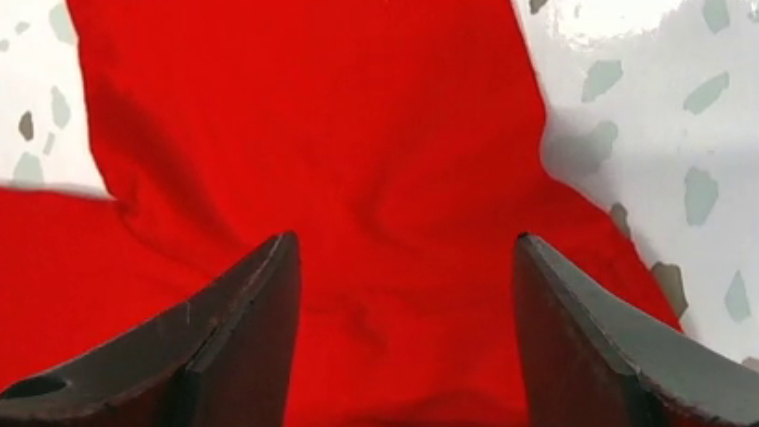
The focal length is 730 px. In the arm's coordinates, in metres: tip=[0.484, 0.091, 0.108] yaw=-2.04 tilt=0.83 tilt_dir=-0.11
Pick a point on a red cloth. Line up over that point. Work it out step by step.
Red cloth: at (307, 62)
Going straight down, the gripper lands at: (512, 190)
Offset right in the image ≈ -0.071 m
Offset up in the image ≈ 0.041 m
Image right, in the arm's axes = (cos(yaw), sin(yaw)) = (cos(-2.04), sin(-2.04)) = (-0.452, -0.892)
Image up, in the arm's axes = (-sin(yaw), cos(yaw)) = (0.892, -0.452)
Move = offset right × image right + offset up × image up = -0.071 × (-0.452, -0.892) + 0.041 × (0.892, -0.452) = (0.069, 0.045) m
Target = tip + move = (0.484, 0.091) + (0.069, 0.045) = (0.553, 0.136) m
Distance to move = √(0.069² + 0.045²) = 0.082 m
Lined up already (within 0.02 m)? 0.082 ≥ 0.02, so no
